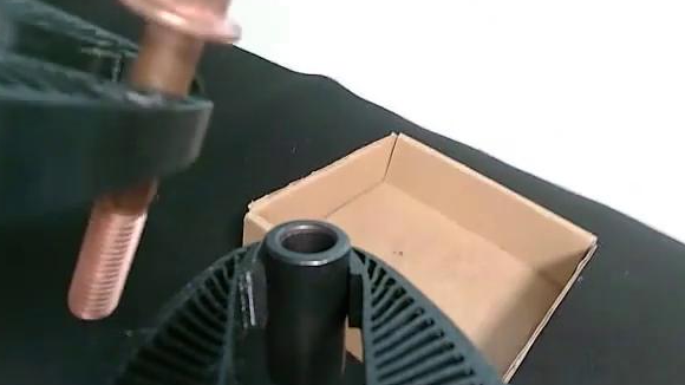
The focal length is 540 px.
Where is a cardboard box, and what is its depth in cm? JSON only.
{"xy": [496, 259], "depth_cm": 36.8}
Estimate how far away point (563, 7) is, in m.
0.412
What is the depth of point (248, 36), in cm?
58.3
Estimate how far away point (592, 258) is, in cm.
40.1
